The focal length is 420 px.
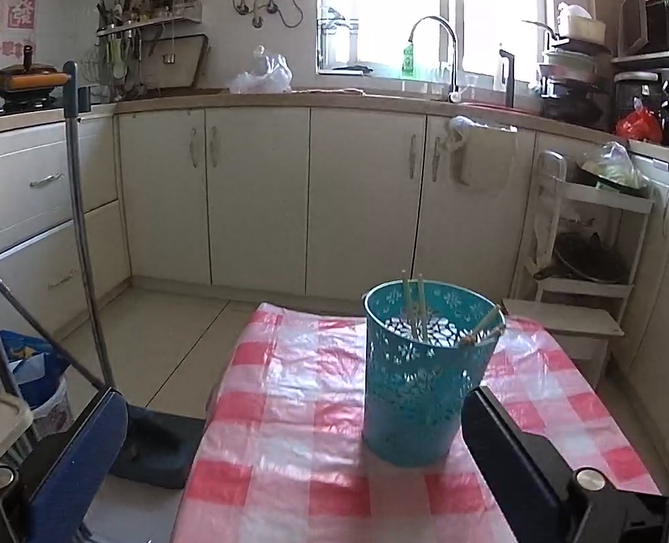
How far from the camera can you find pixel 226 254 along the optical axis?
1549mm

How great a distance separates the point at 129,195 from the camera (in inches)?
59.02

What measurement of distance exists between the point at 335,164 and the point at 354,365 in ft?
3.064

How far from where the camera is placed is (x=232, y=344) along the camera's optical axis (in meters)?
1.381

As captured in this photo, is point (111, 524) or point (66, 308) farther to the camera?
point (66, 308)

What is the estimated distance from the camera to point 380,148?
1.324m

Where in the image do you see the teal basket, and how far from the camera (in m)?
(420, 375), 0.344 m

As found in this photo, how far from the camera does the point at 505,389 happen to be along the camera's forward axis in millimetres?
533

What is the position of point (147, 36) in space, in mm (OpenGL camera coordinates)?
(-867, 1141, -1629)

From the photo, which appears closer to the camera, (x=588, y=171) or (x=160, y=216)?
(x=588, y=171)

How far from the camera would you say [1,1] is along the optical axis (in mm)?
999

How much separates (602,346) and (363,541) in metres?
1.099

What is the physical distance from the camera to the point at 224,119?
1346 mm

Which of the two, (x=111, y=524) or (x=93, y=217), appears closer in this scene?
(x=111, y=524)

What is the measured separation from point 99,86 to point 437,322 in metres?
1.958

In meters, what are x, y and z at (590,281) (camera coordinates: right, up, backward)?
(0.838, -0.030, -1.174)

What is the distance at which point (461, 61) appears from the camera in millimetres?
1680

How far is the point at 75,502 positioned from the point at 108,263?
1.650m
